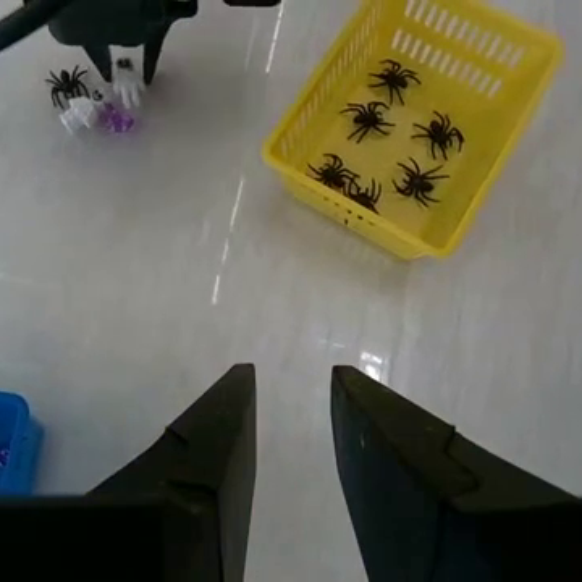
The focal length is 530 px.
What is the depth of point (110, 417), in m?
0.30
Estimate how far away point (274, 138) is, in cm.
27.6
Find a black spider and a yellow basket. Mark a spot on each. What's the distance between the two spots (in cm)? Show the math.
Black spider: at (442, 131), depth ≈ 33.6 cm
Yellow basket: at (480, 57), depth ≈ 31.8 cm
Difference in the image plane ≈ 4.4 cm
Depth difference = 33.6 − 31.8 = 1.8 cm
Distance = √(difference in the image plane² + depth difference²) = √(4.4² + 1.8²) = 4.8 cm
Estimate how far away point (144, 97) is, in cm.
34.9
